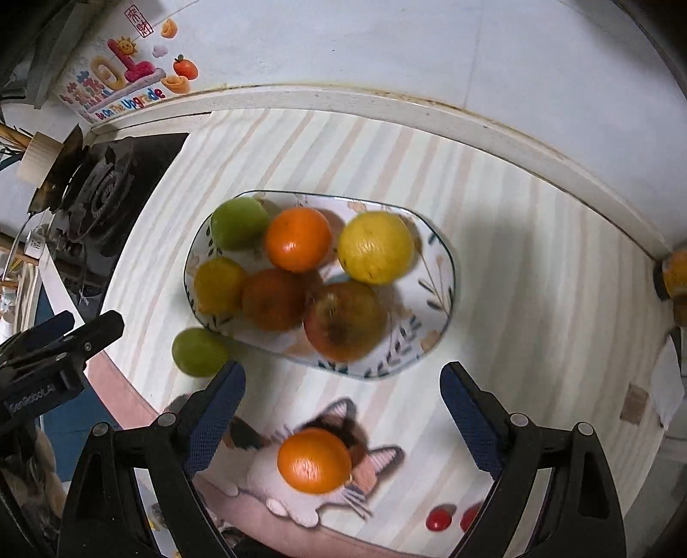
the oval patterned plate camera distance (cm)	23.2
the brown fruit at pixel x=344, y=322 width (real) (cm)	6.0
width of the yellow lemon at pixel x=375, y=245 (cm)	5.8
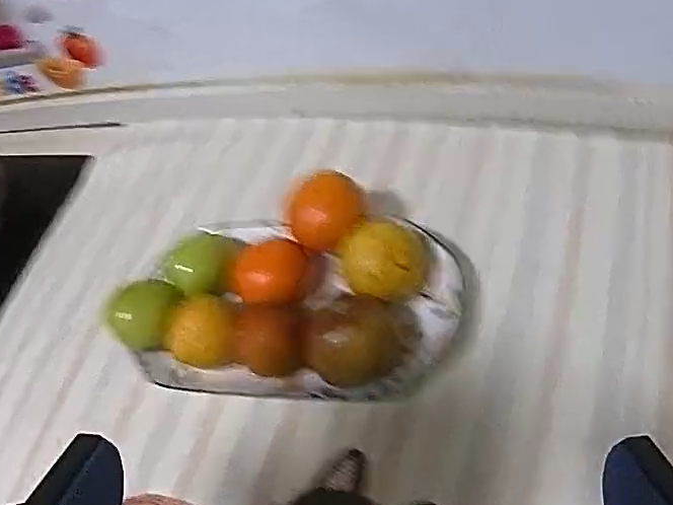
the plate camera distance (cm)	45.4
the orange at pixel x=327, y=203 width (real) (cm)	6.0
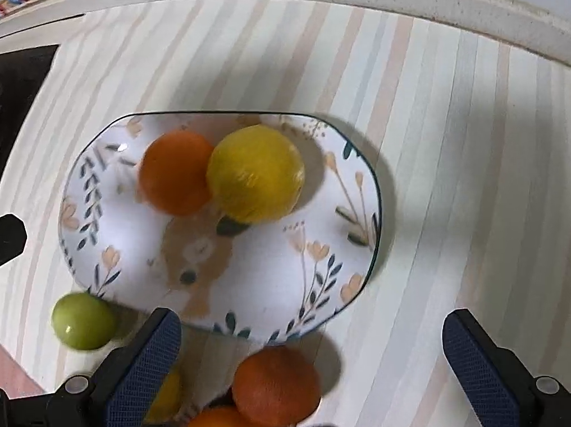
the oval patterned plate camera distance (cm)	23.9
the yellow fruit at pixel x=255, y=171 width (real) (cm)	5.8
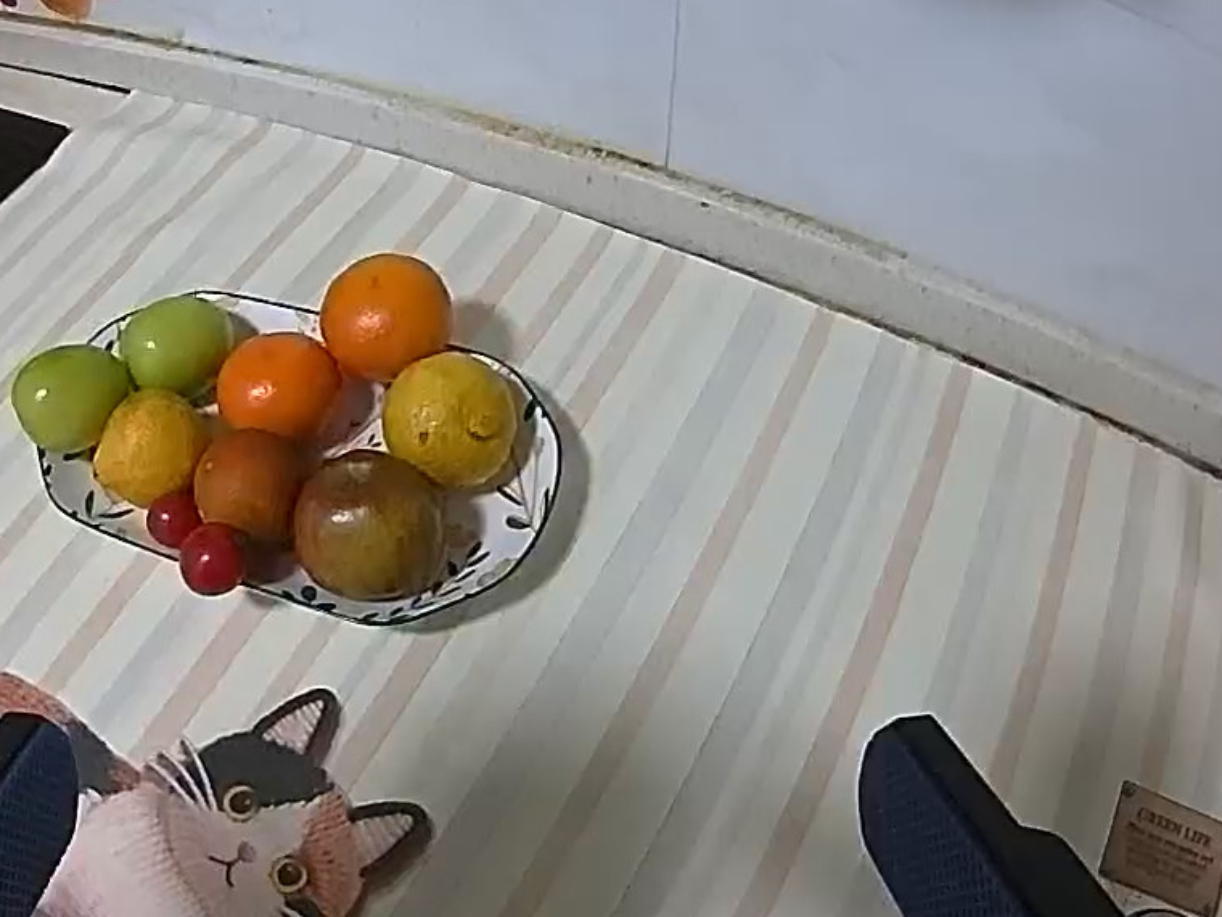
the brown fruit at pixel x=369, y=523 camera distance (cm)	41.1
